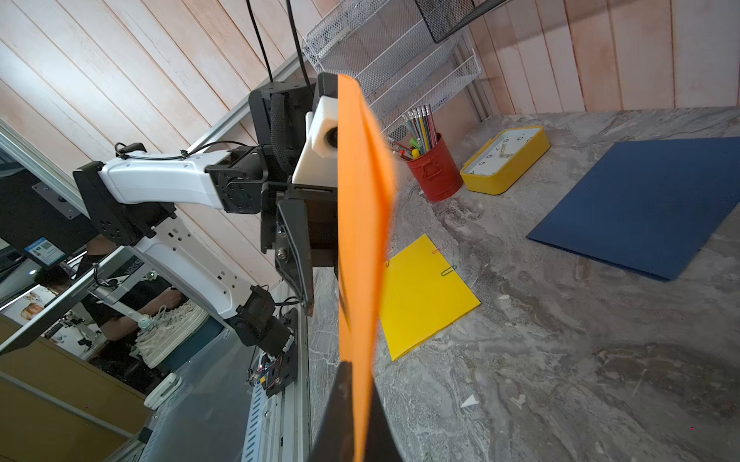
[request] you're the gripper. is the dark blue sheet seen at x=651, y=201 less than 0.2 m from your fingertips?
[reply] no
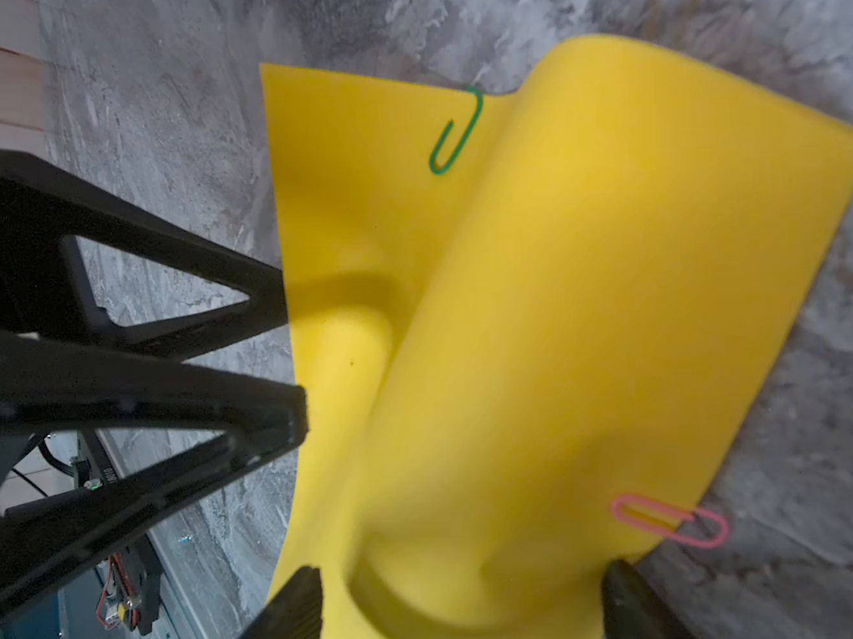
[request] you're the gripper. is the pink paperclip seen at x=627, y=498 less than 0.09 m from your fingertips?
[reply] yes
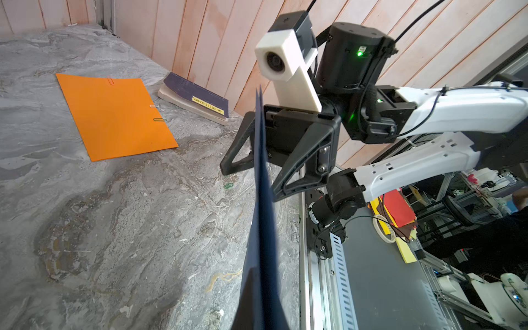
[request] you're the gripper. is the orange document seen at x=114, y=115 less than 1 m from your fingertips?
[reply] yes
